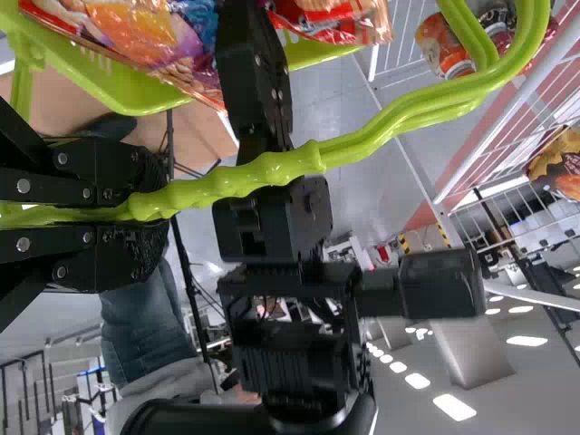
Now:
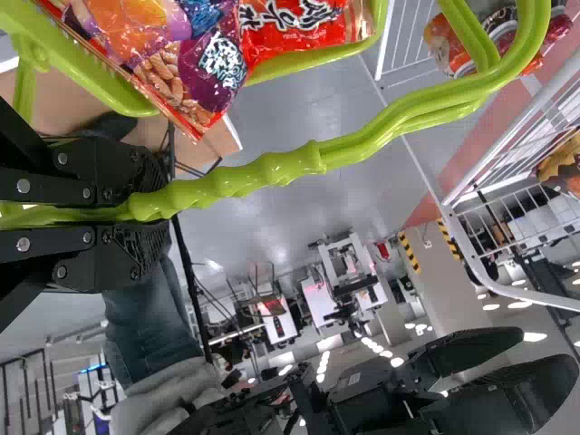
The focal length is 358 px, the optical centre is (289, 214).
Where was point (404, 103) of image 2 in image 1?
moved
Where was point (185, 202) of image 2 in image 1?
moved
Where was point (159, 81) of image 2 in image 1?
moved
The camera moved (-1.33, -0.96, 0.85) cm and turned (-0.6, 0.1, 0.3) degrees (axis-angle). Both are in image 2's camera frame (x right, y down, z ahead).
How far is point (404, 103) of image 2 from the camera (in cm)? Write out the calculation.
Same point in image 1: it moved, so can't triangulate
Depth by eye ~ 17.5 cm
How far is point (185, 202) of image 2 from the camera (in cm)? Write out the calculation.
Same point in image 1: it moved, so can't triangulate
Depth by eye ~ 16.4 cm
